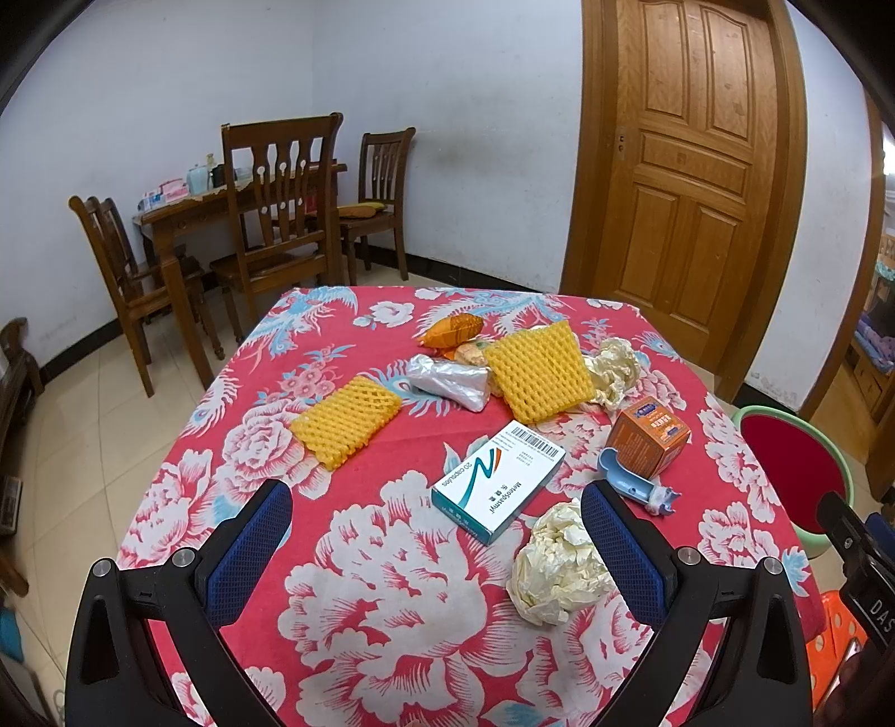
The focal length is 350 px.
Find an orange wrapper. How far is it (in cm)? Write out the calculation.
Pixel: (453, 330)
Edge pixels: (423, 346), (480, 317)
Size in pixels = sqrt((480 - 423)^2 + (346 - 317)^2) = 64 px
Actual size: about 6.3 cm
Depth = focal length * actual size / size in pixels = 350 * 6.3 / 64 = 34.5 cm
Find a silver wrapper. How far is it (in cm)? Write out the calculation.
Pixel: (448, 381)
Edge pixels: (405, 374), (490, 391)
Size in pixels = sqrt((490 - 405)^2 + (391 - 374)^2) = 87 px
Actual size: about 7.4 cm
Depth = focal length * actual size / size in pixels = 350 * 7.4 / 87 = 29.8 cm
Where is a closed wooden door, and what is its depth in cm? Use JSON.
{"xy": [683, 168], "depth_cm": 101.2}
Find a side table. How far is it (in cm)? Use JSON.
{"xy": [172, 220], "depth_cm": 77.3}
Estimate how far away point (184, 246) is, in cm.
157.8
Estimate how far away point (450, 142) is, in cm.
149.5
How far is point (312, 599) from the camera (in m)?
0.163
